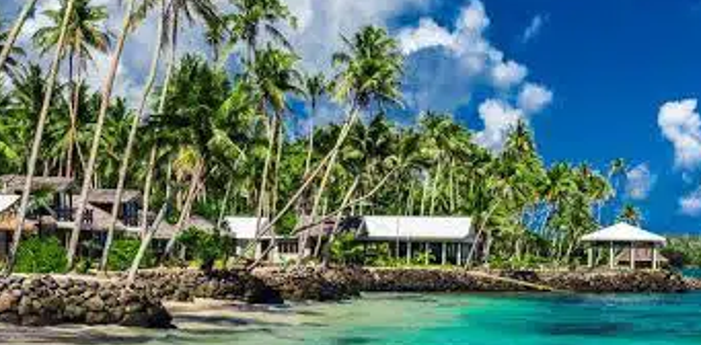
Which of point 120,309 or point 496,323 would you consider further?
point 496,323

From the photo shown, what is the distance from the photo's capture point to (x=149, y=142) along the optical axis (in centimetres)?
5166

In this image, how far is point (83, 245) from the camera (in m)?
55.3

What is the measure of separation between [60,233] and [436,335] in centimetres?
3000

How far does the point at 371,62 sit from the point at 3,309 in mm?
36080

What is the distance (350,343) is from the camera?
105ft

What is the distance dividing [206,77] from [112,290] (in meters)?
17.4

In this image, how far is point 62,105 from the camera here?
73533 millimetres

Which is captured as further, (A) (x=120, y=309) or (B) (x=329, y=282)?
(B) (x=329, y=282)

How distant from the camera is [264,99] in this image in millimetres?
61599

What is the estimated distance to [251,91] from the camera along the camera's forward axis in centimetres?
5754

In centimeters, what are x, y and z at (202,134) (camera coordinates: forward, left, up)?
(4819, 648, 165)

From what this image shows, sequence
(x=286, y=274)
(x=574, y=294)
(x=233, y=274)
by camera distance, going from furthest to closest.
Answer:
1. (x=574, y=294)
2. (x=286, y=274)
3. (x=233, y=274)

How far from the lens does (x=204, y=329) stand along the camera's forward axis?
34585mm

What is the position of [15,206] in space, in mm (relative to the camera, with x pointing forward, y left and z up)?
(54570, 16655, -1695)

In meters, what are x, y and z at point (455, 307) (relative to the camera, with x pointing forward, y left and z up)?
(55.72, -5.31, -6.83)

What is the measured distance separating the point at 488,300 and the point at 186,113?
79.8ft

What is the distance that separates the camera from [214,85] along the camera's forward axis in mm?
52492

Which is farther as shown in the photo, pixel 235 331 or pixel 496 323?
pixel 496 323

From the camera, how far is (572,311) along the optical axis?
2215 inches

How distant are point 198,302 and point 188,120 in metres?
7.95

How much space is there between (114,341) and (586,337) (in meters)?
17.5

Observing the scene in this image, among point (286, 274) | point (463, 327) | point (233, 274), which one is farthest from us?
point (286, 274)
